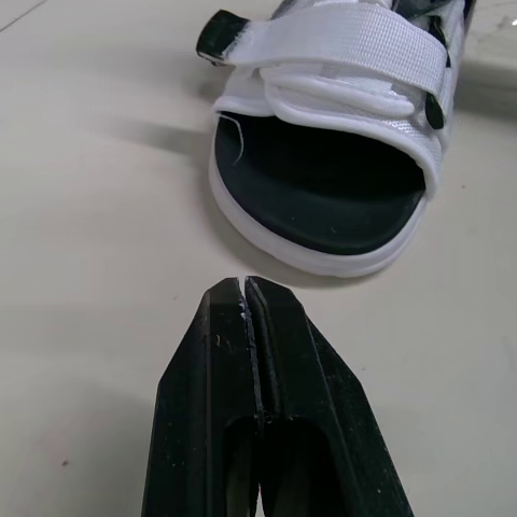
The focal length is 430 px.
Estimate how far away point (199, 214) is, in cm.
17.7
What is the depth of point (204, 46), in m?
0.197
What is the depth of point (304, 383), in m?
0.062
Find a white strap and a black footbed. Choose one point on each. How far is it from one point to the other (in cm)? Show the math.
White strap: at (366, 37), depth ≈ 14.7 cm
Black footbed: at (337, 193), depth ≈ 16.7 cm
Difference in the image plane ≈ 5.2 cm
Depth difference = 16.7 - 14.7 = 2.0 cm
Straight-line distance = sqrt(difference in the image plane^2 + depth difference^2) = sqrt(5.2^2 + 2.0^2) = 5.6 cm
